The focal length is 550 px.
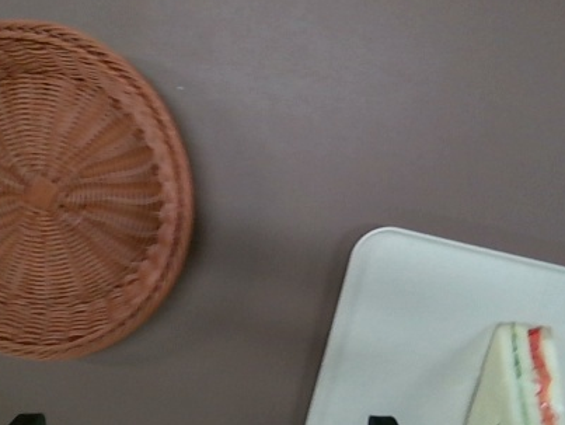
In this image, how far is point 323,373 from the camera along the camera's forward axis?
0.525 meters

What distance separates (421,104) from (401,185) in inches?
2.88

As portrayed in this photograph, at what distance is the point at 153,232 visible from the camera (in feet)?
1.627

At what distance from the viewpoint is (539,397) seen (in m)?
0.469

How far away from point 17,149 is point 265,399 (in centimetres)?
33.7

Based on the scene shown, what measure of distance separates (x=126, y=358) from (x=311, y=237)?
0.222m

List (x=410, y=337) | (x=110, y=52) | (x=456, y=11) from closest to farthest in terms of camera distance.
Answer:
1. (x=110, y=52)
2. (x=456, y=11)
3. (x=410, y=337)

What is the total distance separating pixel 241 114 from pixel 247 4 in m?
0.094

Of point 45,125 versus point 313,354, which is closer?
point 45,125

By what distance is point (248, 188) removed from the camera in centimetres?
50.7

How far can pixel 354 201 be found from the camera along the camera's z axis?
50.7cm

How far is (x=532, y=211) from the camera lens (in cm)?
50.5

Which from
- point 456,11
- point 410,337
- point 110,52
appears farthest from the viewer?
point 410,337

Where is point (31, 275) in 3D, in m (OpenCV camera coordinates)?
(-0.242, 0.061, 0.508)

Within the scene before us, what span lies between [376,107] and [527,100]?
0.131 m

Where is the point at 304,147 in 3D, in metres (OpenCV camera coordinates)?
(0.020, -0.058, 0.502)

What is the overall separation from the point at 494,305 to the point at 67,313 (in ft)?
1.322

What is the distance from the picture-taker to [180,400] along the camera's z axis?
1.760ft

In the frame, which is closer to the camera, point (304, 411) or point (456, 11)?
point (456, 11)

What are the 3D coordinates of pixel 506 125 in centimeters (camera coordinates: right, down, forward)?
(19.7, -7.6, 49.6)

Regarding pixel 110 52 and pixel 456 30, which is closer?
pixel 110 52

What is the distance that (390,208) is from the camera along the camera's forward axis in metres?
0.507

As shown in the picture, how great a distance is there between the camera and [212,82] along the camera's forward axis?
1.627 feet
